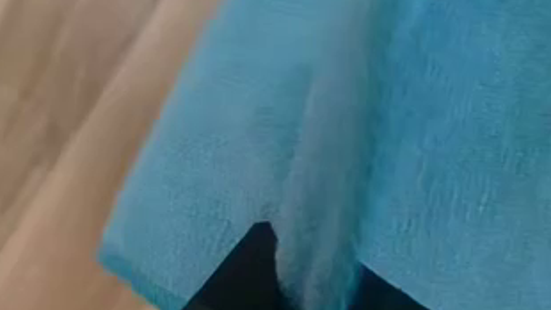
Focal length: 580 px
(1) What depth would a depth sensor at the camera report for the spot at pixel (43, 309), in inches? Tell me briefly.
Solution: Close to 6.4in.
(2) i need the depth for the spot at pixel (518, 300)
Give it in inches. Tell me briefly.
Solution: 6.3in or so.
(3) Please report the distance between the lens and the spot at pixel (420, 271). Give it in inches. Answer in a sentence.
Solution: It's roughly 6.2in from the lens.
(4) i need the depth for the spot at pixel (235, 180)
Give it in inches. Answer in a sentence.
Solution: It's about 6.1in away.
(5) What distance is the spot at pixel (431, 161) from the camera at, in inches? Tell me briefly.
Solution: Around 6.0in.
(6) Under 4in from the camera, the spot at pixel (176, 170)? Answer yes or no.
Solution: no
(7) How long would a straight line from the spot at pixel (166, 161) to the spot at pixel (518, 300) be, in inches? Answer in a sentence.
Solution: My estimate is 4.0in.
